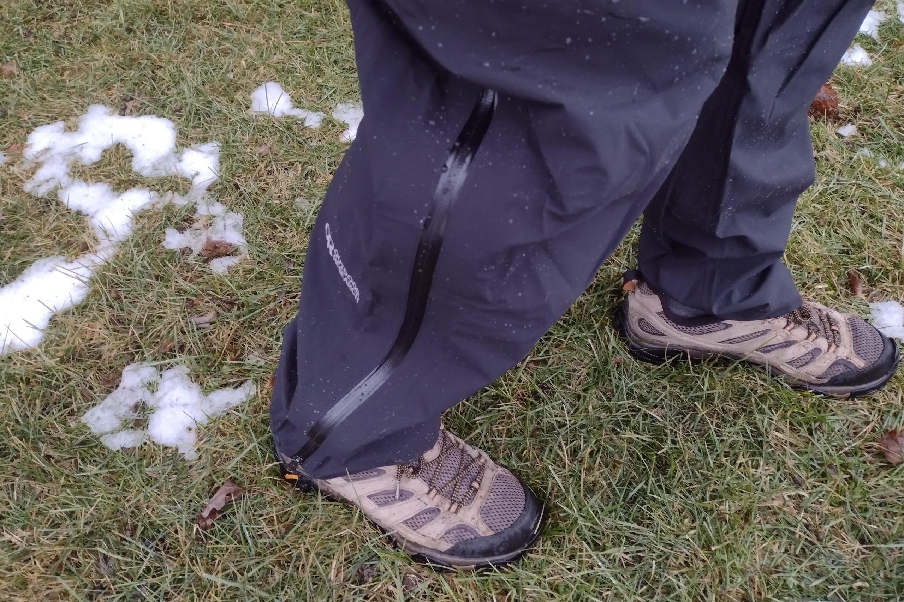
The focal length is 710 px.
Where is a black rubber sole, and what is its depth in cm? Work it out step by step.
Pixel: (406, 545)
Edge pixels: (281, 475), (514, 561)
Apparent size = sqrt((514 - 281)^2 + (561 - 475)^2) = 248 px
Actual size ≈ 23.8 cm
Depth = focal length * actual size / apparent size = 710 * 23.8 / 248 = 68.1 cm
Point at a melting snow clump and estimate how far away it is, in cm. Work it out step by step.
Pixel: (161, 407)
Edge pixels: (81, 419), (253, 394)
Apparent size = sqrt((253 - 81)^2 + (419 - 394)^2) = 174 px
Actual size ≈ 18.7 cm
Depth = focal length * actual size / apparent size = 710 * 18.7 / 174 = 76.3 cm
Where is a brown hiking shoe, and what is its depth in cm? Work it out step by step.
Pixel: (767, 343)
Edge pixels: (618, 318), (895, 364)
Apparent size = sqrt((895 - 618)^2 + (364 - 318)^2) = 281 px
Actual size ≈ 30.6 cm
Depth = focal length * actual size / apparent size = 710 * 30.6 / 281 = 77.3 cm
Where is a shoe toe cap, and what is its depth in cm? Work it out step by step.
Pixel: (507, 534)
Edge pixels: (449, 555), (543, 510)
Apparent size = sqrt((543 - 449)^2 + (555 - 510)^2) = 104 px
Actual size ≈ 10.0 cm
Depth = focal length * actual size / apparent size = 710 * 10.0 / 104 = 68.3 cm
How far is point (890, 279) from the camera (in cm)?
87.4
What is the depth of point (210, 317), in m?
0.824
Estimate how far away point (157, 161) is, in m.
0.957
